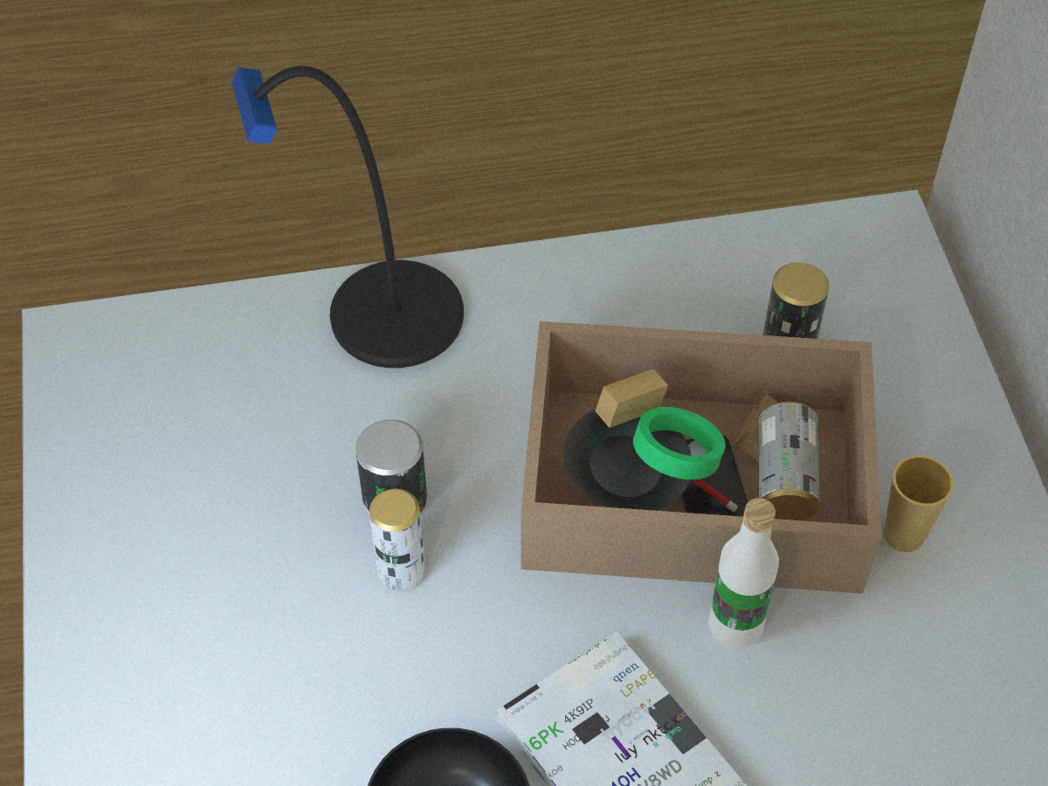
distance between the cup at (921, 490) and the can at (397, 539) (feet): 1.9
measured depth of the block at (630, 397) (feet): 6.1
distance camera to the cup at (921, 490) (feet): 6.2
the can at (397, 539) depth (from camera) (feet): 5.8
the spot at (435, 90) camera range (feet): 11.5
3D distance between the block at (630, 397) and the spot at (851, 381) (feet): 0.9
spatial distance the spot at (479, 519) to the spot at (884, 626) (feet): 1.5
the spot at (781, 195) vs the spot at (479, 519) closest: spot at (479, 519)
